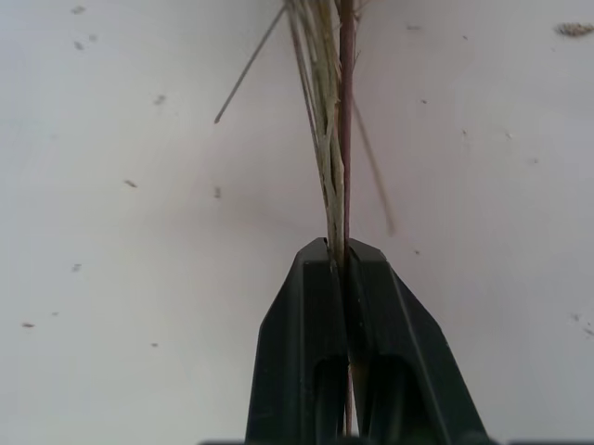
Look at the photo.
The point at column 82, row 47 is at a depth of 13.1 centimeters.
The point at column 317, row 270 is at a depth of 7.8 centimeters.
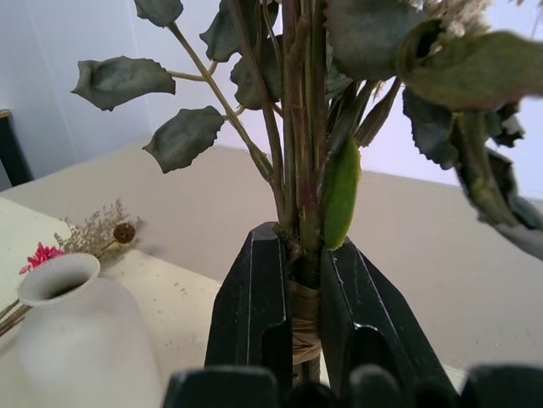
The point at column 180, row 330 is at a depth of 34.0 centimeters.
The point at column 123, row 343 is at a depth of 22.0 centimeters.
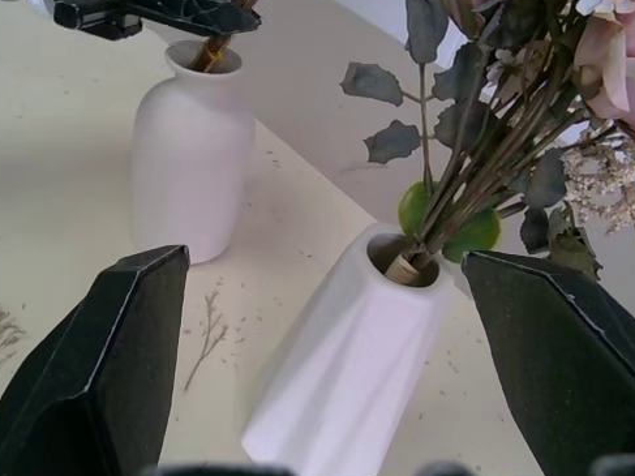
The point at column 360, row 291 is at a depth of 20.2 centimeters.
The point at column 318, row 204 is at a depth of 45.9 centimeters.
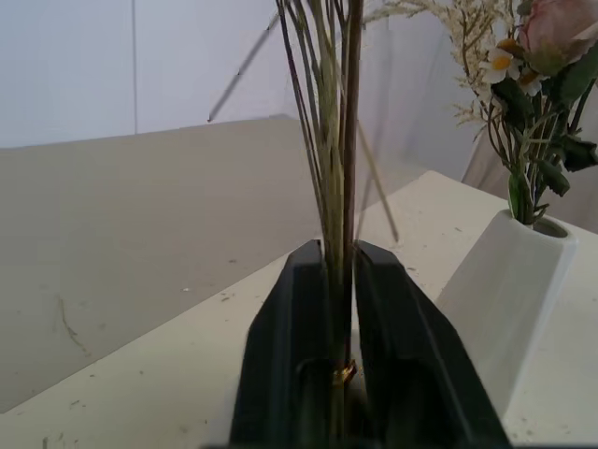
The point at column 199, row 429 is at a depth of 21.7 centimeters.
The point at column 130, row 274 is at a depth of 32.8 centimeters.
